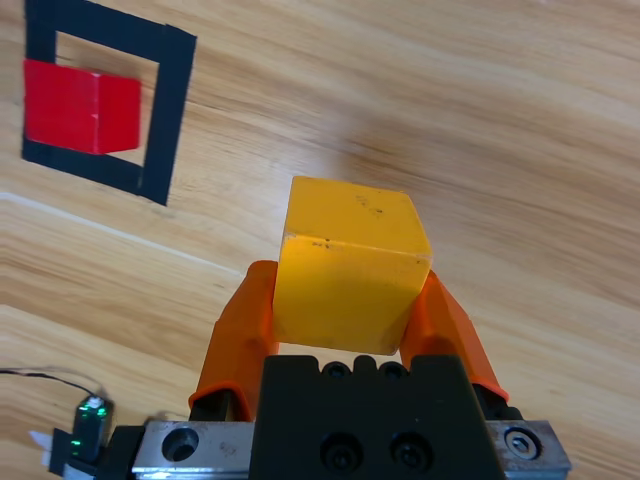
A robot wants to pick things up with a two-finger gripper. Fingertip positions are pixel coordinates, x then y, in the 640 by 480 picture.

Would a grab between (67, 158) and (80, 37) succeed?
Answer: Yes

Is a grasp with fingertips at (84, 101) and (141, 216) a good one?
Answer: No

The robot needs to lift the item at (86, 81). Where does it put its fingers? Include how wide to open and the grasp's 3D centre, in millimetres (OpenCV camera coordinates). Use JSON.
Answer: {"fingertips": [[97, 180], [98, 25]], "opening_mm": 86, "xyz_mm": [-129, -82, 226]}

